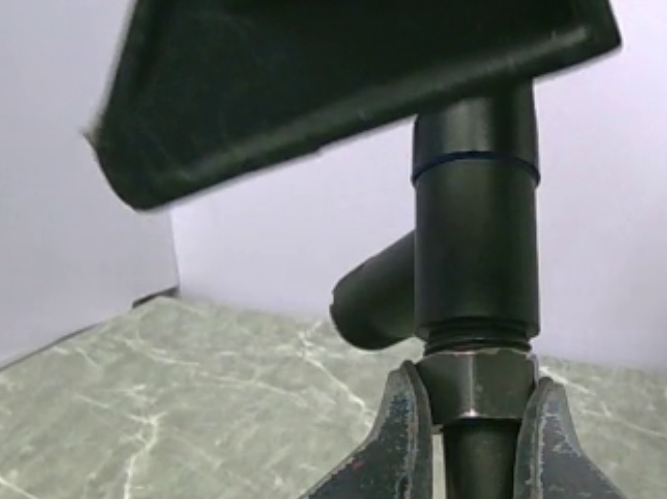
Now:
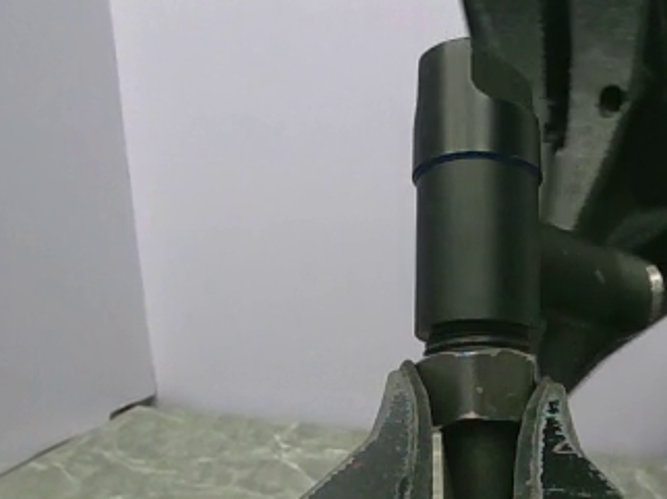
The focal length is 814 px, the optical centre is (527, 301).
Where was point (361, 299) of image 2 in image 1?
[390, 198]
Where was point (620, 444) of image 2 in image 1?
[649, 361]
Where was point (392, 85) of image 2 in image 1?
out of view
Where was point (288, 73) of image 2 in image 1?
out of view
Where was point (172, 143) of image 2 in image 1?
hidden
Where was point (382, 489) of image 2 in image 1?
on the gripper
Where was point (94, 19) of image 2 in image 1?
out of view
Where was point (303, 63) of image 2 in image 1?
out of view
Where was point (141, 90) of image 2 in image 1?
out of view
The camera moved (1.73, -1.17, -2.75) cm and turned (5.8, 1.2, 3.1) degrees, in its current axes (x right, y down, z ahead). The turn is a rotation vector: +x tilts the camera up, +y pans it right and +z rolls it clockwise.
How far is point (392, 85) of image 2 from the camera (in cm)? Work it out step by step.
Match in image 1: out of view, so can't triangulate
Depth by eye ≈ 86.0 cm
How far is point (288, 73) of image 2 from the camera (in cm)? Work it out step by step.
Match in image 1: out of view, so can't triangulate
Depth by eye ≈ 88.3 cm
